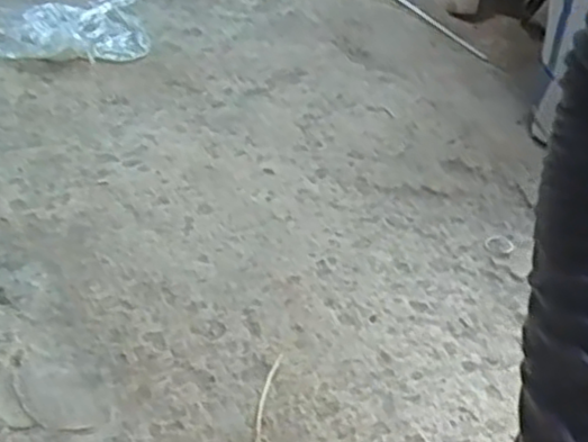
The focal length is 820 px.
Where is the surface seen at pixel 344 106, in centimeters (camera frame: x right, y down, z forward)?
(4.9, -11.2, 79.9)

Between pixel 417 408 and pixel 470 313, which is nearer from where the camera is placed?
pixel 417 408

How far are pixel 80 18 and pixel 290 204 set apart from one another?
0.370 metres

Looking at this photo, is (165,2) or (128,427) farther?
(165,2)

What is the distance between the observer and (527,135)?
0.772 meters

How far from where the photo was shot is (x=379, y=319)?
0.583m

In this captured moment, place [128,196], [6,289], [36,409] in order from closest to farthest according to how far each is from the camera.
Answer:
[36,409] < [6,289] < [128,196]

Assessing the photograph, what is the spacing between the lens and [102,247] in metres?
0.612

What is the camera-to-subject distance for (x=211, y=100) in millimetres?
798

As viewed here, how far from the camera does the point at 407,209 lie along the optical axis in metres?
0.689

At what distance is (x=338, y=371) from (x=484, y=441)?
0.328 ft

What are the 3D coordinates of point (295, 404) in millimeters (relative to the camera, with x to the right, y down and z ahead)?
(1, 114, 513)

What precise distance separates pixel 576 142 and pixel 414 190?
35.2 cm

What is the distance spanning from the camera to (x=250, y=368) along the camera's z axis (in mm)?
533

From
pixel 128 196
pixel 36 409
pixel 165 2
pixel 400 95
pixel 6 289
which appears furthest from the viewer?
pixel 165 2

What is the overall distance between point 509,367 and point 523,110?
0.329 m

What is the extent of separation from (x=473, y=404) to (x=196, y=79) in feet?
1.465

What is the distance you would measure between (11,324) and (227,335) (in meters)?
0.142

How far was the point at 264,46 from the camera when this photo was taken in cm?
88.2

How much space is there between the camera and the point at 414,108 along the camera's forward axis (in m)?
0.807

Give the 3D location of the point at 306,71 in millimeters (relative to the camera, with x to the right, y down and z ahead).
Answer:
(13, -156, 851)

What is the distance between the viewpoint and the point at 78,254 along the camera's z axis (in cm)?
60.3

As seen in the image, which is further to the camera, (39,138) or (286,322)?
(39,138)
